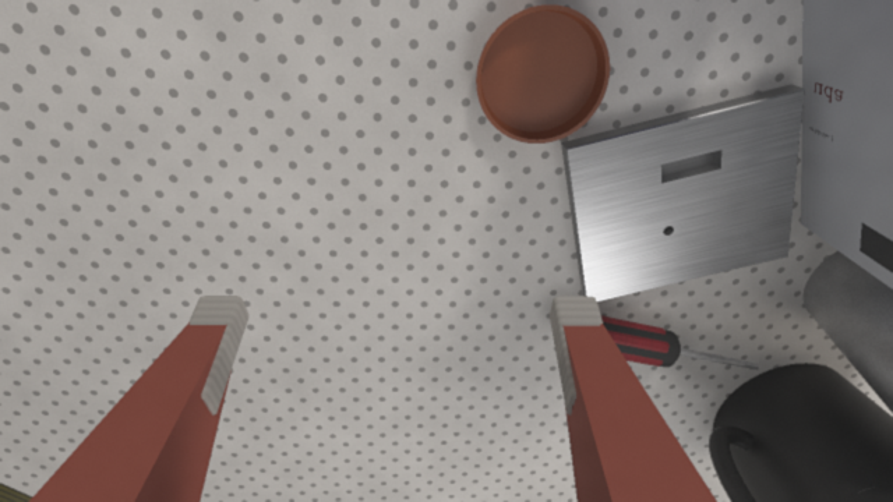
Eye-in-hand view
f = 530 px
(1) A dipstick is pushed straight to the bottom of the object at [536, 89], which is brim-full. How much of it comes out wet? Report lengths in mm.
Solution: 7
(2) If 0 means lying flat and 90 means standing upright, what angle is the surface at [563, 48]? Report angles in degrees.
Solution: 0
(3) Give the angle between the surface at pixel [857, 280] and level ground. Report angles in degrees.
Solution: 84
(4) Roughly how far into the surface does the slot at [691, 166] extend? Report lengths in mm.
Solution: 7
